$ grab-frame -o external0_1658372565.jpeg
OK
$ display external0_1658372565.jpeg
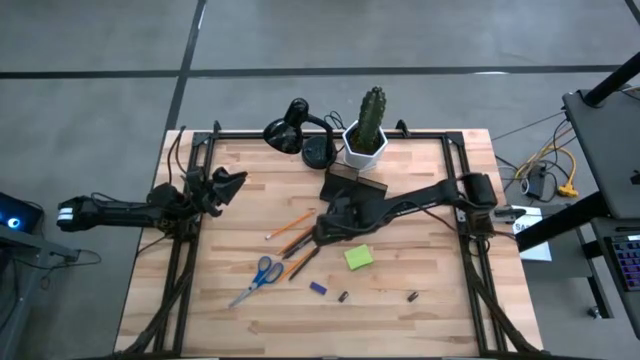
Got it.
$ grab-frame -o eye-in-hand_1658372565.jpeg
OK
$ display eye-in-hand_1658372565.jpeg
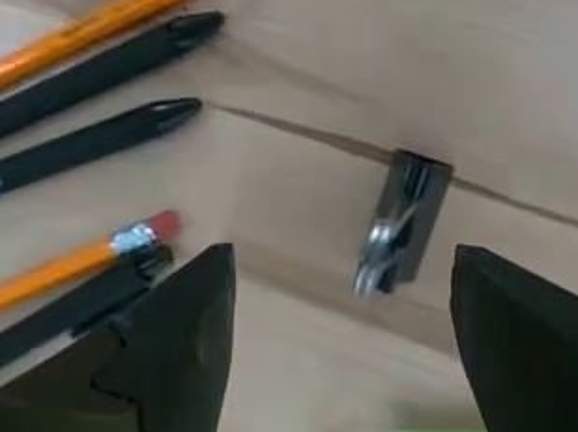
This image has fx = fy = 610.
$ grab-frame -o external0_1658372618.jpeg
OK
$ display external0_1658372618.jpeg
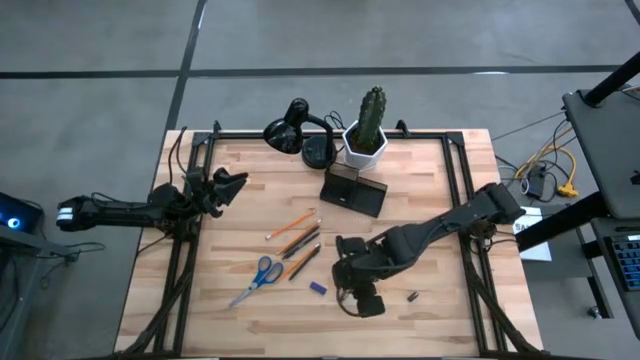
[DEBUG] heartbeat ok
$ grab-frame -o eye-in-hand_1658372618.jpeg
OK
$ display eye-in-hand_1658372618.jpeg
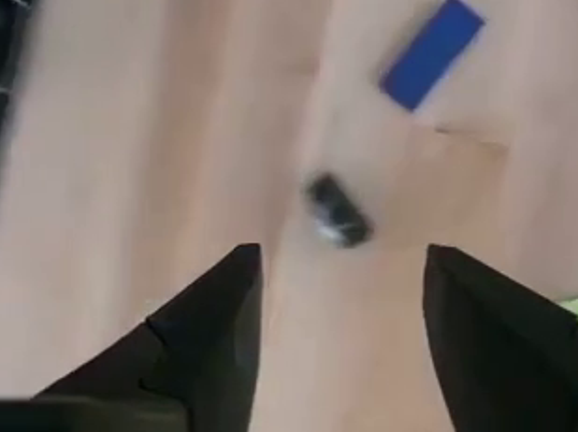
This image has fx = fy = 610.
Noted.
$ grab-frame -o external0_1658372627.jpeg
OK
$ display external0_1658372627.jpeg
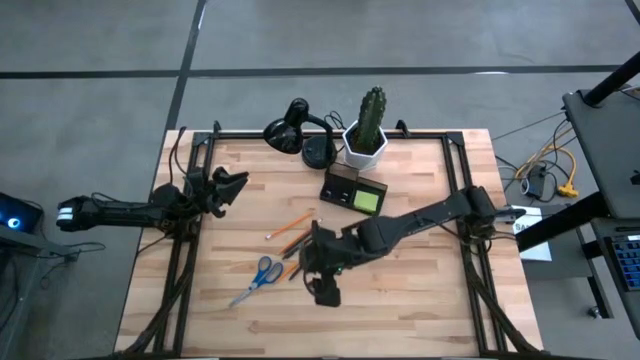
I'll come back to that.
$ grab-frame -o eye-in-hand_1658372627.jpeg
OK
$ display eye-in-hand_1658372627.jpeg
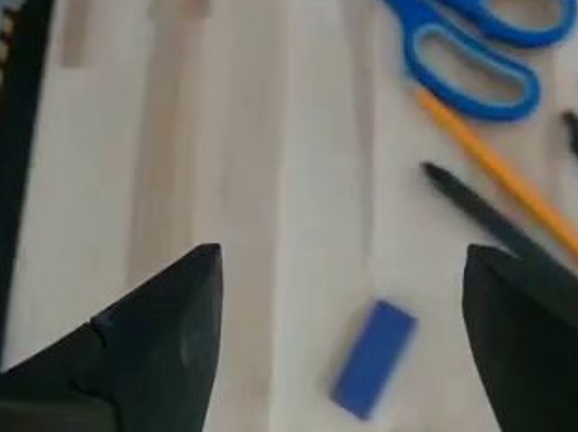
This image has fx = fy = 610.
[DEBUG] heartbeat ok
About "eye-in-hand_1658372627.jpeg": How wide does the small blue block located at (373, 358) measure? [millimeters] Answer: 21
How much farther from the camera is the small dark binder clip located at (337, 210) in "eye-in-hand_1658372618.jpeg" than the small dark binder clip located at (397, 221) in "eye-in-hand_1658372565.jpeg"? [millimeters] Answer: 113
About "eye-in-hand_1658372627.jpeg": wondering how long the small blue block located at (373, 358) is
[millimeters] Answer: 50
